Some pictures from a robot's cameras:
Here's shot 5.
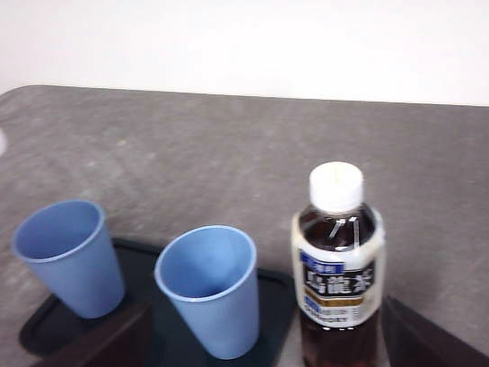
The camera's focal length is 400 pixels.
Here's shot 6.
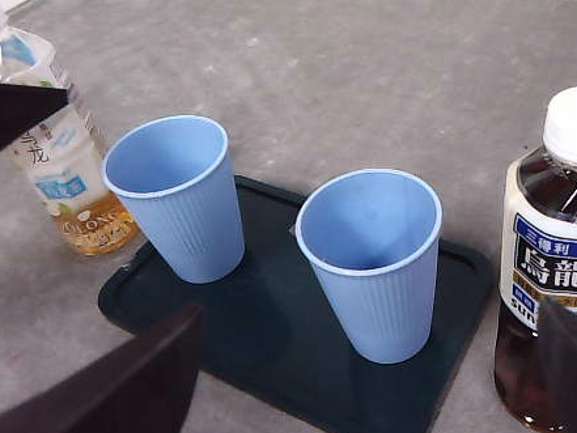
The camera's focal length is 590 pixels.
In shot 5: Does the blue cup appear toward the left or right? left
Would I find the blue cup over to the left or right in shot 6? left
